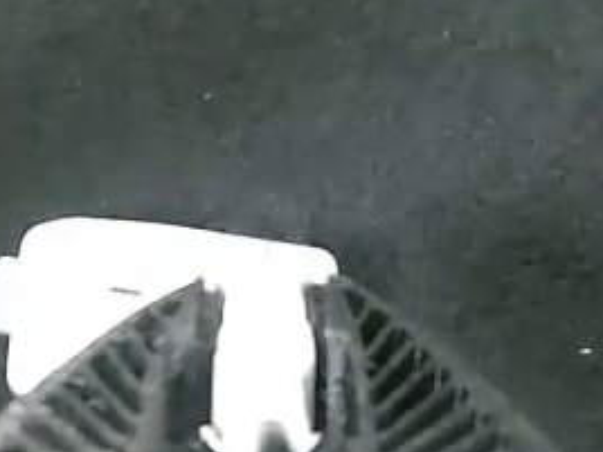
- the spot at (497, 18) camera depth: 15.9 cm.
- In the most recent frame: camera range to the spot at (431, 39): 16.1 cm.
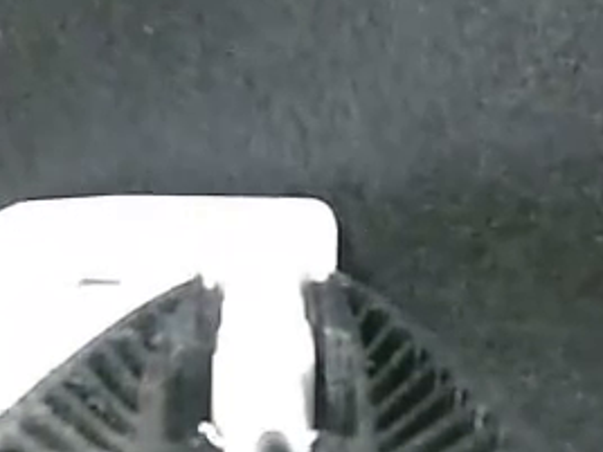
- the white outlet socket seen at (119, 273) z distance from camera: 14.0 cm.
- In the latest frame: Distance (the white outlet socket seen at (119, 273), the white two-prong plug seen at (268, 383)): 3.1 cm.
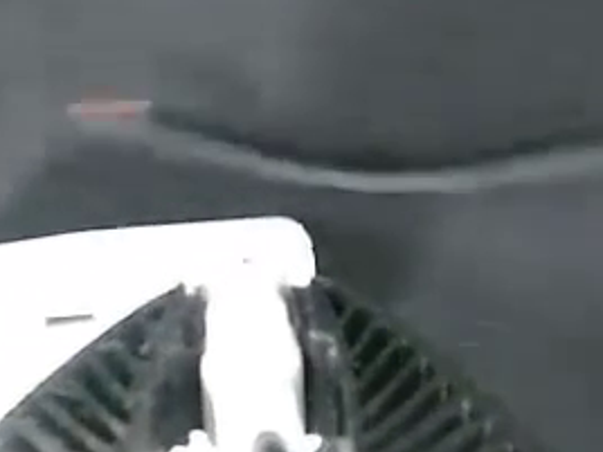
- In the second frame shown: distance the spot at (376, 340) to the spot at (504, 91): 4.0 cm.
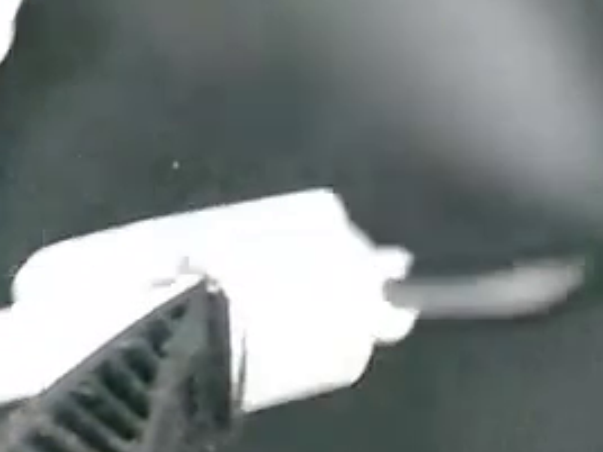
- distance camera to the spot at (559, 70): 19.6 cm.
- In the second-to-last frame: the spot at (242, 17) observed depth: 13.6 cm.
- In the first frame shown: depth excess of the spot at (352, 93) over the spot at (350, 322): 4.0 cm.
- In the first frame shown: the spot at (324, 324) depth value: 12.4 cm.
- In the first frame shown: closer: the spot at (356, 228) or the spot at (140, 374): The spot at (140, 374).
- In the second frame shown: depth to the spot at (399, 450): 10.0 cm.
